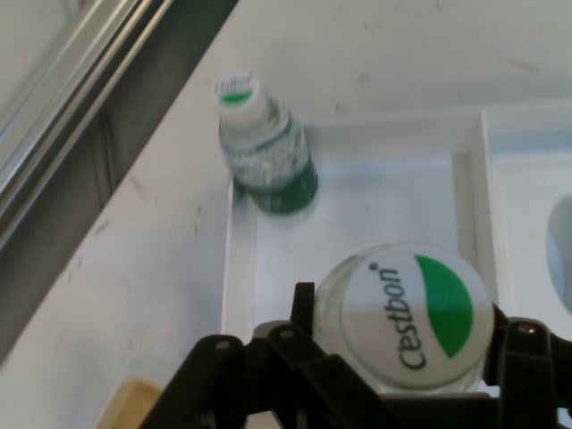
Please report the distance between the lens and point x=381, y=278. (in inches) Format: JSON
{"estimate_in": 6.1}
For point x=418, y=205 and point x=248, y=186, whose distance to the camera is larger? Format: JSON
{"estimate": "point x=418, y=205"}
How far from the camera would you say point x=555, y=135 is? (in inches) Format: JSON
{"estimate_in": 17.3}
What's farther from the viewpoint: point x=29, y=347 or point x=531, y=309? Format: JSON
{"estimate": "point x=29, y=347"}
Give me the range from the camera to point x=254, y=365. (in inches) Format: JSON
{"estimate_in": 5.3}
